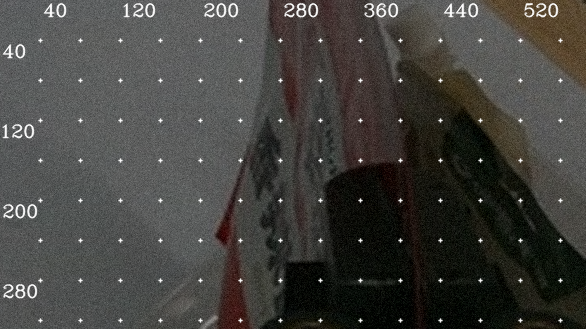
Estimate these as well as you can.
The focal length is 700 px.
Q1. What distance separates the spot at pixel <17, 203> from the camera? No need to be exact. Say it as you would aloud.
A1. fifteen inches

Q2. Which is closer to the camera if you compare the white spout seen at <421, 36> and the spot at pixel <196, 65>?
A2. the white spout seen at <421, 36>

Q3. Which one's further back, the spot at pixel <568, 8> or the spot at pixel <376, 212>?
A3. the spot at pixel <568, 8>

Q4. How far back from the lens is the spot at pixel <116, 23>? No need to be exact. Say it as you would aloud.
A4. seventeen inches

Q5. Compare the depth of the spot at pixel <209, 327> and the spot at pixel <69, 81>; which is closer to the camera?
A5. the spot at pixel <209, 327>

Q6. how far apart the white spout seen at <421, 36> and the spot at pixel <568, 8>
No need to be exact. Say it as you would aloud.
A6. thirteen inches

